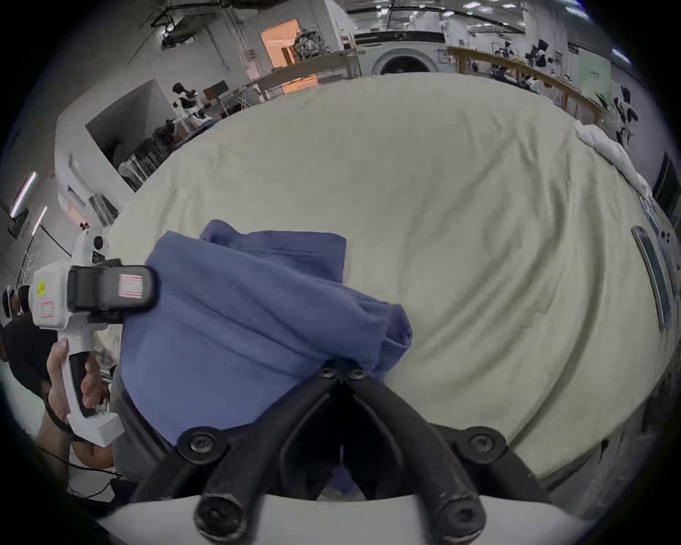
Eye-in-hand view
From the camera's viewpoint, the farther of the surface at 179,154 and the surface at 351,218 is the surface at 179,154.
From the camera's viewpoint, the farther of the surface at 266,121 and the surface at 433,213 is the surface at 266,121.
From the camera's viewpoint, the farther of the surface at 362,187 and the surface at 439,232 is the surface at 362,187.
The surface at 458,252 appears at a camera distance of 0.125 metres.
